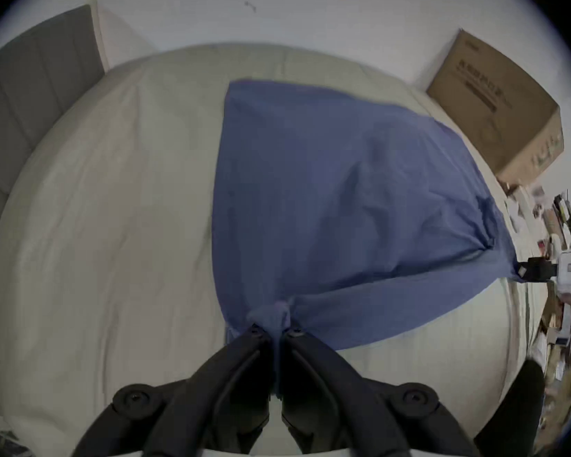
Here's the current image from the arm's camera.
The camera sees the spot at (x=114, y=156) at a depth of 169 millimetres.
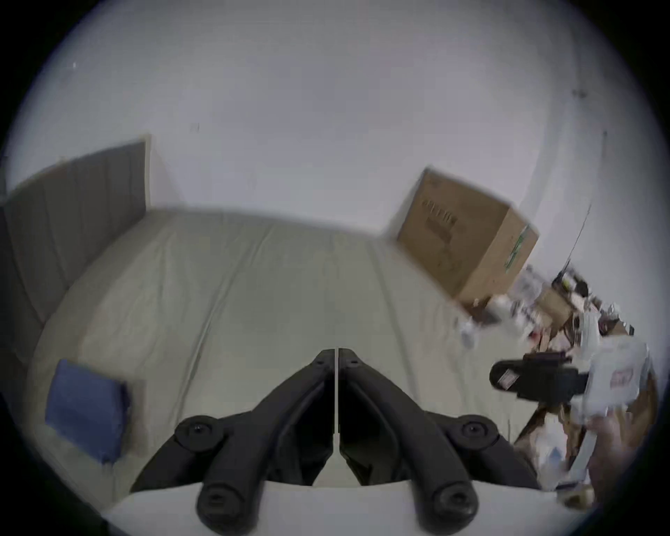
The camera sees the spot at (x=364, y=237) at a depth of 1114 millimetres.
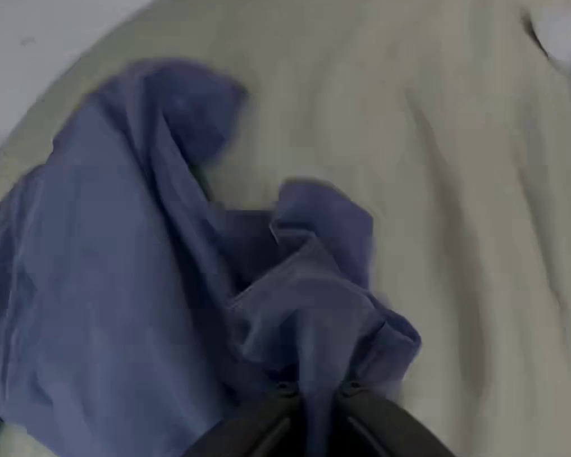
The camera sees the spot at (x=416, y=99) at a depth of 163 millimetres.
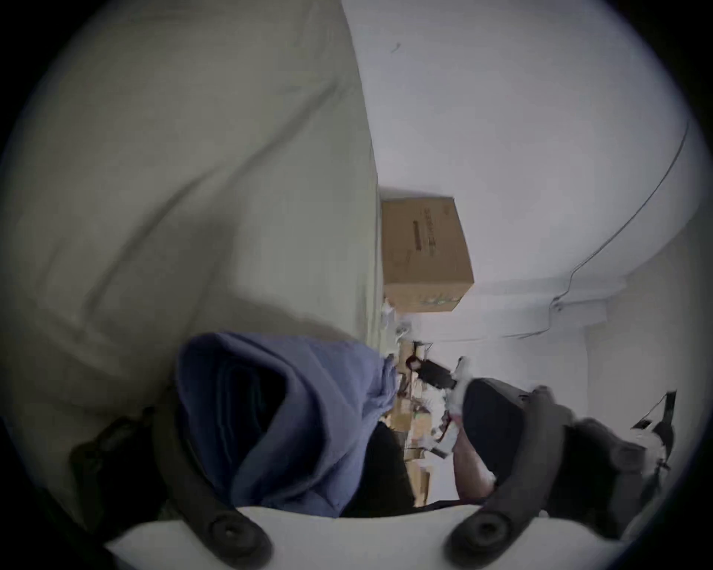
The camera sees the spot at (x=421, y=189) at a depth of 1208 millimetres.
